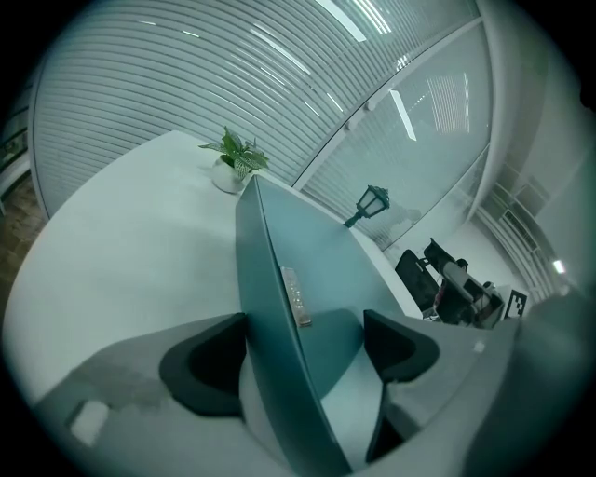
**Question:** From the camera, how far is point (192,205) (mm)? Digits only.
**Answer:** 132

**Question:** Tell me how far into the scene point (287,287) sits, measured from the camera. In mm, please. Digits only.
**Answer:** 78

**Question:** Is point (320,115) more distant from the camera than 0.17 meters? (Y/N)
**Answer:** Y

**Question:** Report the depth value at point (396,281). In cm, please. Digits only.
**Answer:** 63.4

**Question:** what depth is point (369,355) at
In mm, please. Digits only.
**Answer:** 76

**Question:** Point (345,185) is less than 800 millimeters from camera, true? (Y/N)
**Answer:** Y

